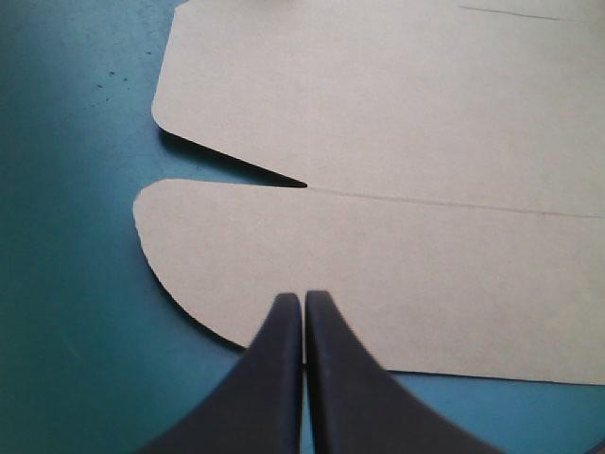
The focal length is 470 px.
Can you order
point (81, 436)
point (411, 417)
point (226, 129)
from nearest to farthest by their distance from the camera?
point (411, 417)
point (81, 436)
point (226, 129)

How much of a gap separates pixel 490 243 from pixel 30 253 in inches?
9.77

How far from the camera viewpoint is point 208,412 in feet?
0.225

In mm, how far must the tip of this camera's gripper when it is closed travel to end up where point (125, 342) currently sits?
138

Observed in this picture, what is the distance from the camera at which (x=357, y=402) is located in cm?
7.0

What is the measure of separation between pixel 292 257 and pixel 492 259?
0.114m

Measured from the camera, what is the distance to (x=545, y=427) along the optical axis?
0.748 feet

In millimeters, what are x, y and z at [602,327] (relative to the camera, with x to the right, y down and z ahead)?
(164, 67, 255)

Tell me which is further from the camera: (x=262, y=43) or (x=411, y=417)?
(x=262, y=43)

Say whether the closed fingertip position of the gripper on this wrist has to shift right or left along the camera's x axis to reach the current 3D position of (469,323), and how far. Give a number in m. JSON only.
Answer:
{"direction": "right", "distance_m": 0.088}

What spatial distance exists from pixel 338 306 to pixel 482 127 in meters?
0.161

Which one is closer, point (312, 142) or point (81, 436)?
point (81, 436)

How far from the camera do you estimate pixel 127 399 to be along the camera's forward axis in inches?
8.37

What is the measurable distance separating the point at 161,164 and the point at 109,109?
2.00 inches

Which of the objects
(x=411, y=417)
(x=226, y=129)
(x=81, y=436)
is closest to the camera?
(x=411, y=417)

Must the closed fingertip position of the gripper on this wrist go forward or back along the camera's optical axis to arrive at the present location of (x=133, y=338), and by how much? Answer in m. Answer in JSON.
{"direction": "forward", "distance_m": 0.105}

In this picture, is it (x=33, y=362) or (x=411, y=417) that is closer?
(x=411, y=417)

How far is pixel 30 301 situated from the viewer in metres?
0.228

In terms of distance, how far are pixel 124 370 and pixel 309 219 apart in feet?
0.393

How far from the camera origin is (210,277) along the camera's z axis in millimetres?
243

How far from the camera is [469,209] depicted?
0.281 meters

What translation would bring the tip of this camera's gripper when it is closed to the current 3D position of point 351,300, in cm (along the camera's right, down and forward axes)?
(2.6, 1.9, 12.6)

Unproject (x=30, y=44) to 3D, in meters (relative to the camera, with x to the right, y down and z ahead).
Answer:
(-0.171, -0.101, 0.301)

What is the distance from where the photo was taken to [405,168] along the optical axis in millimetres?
290

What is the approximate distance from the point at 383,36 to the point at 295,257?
0.612ft

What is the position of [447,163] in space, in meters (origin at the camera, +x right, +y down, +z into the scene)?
(0.094, -0.026, 0.295)

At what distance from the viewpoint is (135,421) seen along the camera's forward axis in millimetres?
209
